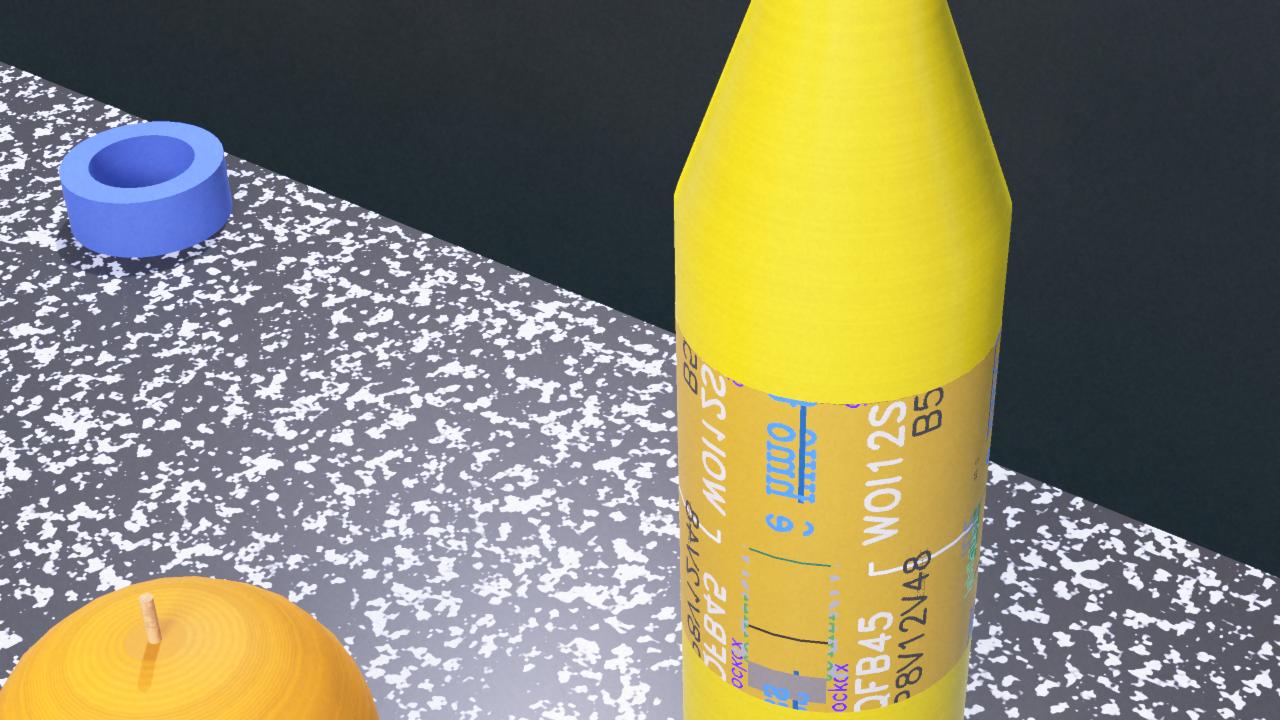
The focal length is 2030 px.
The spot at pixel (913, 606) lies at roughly 38.2 cm from the camera.
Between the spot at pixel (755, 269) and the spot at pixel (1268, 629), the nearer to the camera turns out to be the spot at pixel (755, 269).
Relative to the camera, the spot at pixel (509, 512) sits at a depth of 50.8 cm.
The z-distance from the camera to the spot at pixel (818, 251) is 33.6 cm.
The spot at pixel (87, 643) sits 37.3 cm from the camera.
